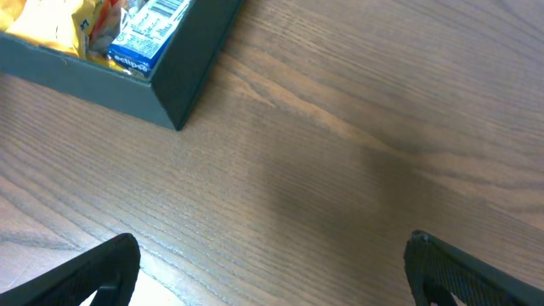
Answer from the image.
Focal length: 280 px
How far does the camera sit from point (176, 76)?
20.6 centimeters
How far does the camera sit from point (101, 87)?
20.5 centimeters
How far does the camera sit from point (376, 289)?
21.9 centimeters
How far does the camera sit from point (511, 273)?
23.3 centimeters
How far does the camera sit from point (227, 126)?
25.0 centimeters
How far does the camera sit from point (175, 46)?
19.1 centimeters
